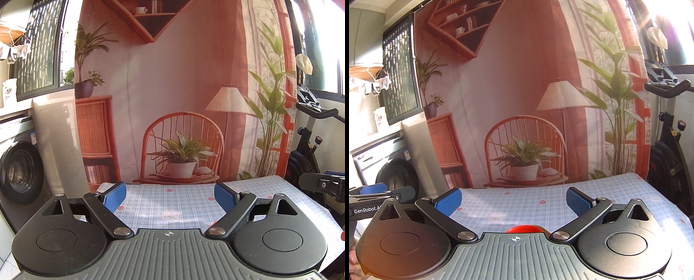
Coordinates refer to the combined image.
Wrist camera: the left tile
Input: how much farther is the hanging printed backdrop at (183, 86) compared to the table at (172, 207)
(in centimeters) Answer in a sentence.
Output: The depth offset of the hanging printed backdrop at (183, 86) relative to the table at (172, 207) is 11.7 centimetres.
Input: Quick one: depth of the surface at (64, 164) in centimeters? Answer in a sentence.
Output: Seen from the camera, the surface at (64, 164) lies at a depth of 117.7 centimetres.
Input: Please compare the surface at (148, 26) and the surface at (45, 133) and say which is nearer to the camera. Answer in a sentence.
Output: Between the surface at (148, 26) and the surface at (45, 133), the one more in the foreground is the surface at (148, 26).
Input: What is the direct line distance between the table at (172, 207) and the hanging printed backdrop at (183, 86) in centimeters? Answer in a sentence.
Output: Taking depth into account, the table at (172, 207) and the hanging printed backdrop at (183, 86) are 51.9 centimetres apart.
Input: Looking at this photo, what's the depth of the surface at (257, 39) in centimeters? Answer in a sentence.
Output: The camera's distance to the surface at (257, 39) comes out to 62.6 centimetres.
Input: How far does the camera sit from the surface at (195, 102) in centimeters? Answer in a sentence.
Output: The distance from the camera to the surface at (195, 102) is 72.5 centimetres.
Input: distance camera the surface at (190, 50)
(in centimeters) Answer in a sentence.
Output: Seen from the camera, the surface at (190, 50) lies at a depth of 64.6 centimetres.
